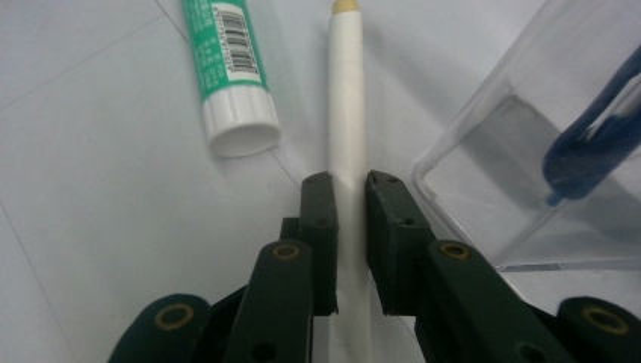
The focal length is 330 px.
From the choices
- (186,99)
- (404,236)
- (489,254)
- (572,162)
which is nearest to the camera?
(404,236)

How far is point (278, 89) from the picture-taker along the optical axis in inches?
5.23

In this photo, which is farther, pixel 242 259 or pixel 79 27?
pixel 79 27

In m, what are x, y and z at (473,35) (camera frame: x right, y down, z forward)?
(0.065, -0.062, 0.138)

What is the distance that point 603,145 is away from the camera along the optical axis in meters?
0.085

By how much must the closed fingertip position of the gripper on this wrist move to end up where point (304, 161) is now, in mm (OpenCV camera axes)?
(-15, -14, 12)

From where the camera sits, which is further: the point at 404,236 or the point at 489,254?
the point at 489,254

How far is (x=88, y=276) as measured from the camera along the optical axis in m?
0.114

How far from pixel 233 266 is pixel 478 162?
0.317ft

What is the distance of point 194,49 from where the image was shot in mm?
115

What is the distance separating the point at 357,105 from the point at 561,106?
0.088 m

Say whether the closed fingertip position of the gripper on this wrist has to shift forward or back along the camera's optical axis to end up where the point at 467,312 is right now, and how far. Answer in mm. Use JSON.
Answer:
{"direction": "back", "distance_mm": 61}

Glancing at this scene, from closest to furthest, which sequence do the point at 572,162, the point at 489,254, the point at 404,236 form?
the point at 404,236 → the point at 572,162 → the point at 489,254

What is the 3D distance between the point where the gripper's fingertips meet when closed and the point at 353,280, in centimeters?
3.2

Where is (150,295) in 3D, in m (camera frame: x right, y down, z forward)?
(-0.058, 0.039, 0.112)

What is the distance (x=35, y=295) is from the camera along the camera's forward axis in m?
0.113

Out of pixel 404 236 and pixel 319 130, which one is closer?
pixel 404 236

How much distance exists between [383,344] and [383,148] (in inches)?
2.65

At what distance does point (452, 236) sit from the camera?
115mm

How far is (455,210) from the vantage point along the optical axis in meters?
0.117

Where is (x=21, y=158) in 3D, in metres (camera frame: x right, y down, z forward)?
(-0.116, -0.009, 0.127)

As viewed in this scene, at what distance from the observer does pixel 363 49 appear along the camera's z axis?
0.138 m

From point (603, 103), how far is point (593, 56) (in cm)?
7.0

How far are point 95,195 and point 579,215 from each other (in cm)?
17.6

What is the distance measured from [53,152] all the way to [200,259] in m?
0.074

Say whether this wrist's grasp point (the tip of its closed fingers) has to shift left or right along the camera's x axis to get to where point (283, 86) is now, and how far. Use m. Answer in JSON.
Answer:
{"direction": "left", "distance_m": 0.024}

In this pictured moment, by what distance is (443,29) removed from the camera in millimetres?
140
